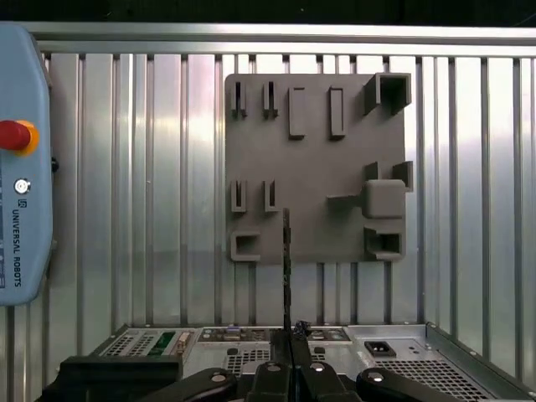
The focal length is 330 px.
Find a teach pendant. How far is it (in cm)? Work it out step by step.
Position in the image: (21, 167)
Endpoints: (28, 33), (28, 301)
Size in the image = 301 - 33 = 268 px
Physical size ≈ 28.0 cm
Depth = focal length · physical size / size in the image = 330 · 28.0 / 268 = 34.5 cm
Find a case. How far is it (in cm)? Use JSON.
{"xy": [394, 353], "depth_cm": 33.6}
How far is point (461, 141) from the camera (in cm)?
39.2
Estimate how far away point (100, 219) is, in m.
0.380
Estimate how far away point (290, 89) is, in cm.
36.8
